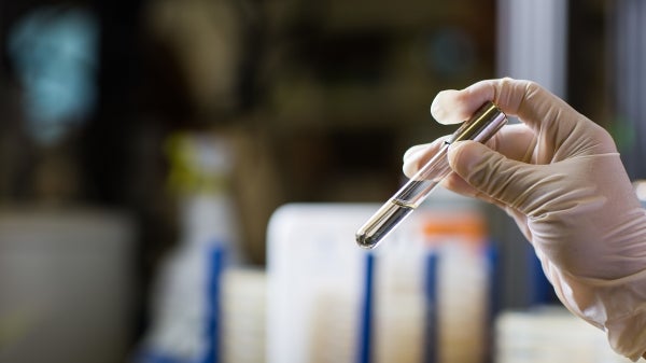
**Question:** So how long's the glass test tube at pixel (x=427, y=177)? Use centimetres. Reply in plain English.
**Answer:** I'd put the glass test tube at pixel (x=427, y=177) at 10.2 cm.

